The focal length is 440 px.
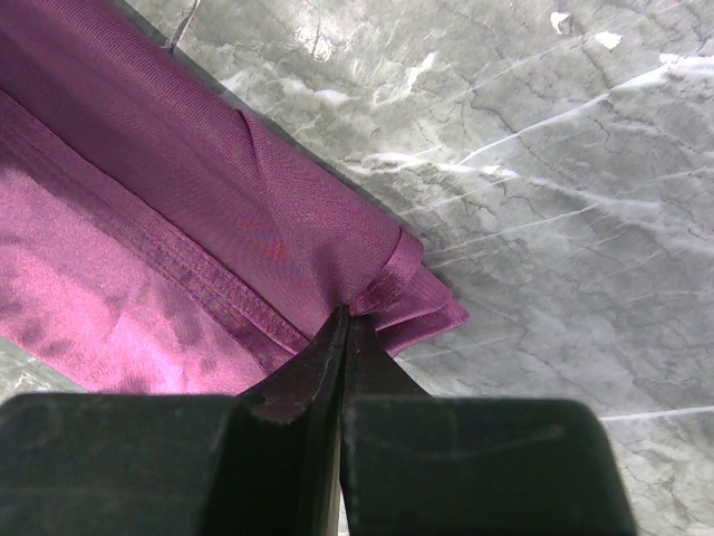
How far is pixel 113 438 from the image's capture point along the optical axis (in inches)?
1.26

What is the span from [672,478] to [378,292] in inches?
5.10

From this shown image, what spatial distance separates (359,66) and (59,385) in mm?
245

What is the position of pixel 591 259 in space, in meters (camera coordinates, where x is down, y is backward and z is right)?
(-0.002, -0.120, 0.063)

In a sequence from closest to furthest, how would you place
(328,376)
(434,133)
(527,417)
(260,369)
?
1. (527,417)
2. (328,376)
3. (434,133)
4. (260,369)

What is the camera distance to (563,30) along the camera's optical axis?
3.71 inches

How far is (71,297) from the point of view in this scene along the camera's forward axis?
0.186 meters

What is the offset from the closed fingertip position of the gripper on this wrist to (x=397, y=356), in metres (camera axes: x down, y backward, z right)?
(0.015, -0.011, 0.017)

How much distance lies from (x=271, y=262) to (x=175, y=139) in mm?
47

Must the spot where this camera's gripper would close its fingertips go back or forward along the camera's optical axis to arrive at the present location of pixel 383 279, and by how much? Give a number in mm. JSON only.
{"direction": "back", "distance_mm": 20}

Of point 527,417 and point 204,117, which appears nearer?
point 527,417

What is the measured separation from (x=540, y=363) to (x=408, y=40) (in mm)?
106

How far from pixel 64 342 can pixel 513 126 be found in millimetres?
211

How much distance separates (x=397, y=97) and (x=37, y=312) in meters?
0.188

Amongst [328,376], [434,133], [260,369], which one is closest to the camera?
[328,376]

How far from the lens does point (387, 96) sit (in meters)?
0.112

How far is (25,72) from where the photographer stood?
0.429 feet

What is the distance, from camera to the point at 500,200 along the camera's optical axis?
11.8 cm

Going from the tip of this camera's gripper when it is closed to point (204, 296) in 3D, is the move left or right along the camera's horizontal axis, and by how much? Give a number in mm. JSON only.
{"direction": "left", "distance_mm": 53}

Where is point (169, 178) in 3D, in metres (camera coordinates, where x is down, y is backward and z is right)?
(-0.028, -0.138, -0.062)

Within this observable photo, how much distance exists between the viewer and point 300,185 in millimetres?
124

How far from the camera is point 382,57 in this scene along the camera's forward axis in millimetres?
107

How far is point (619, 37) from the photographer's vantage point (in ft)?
0.303

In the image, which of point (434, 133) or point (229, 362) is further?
point (229, 362)

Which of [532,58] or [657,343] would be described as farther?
[657,343]

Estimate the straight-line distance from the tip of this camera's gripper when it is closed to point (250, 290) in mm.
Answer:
37

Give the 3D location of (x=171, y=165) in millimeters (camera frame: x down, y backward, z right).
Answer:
(-31, -135, -60)
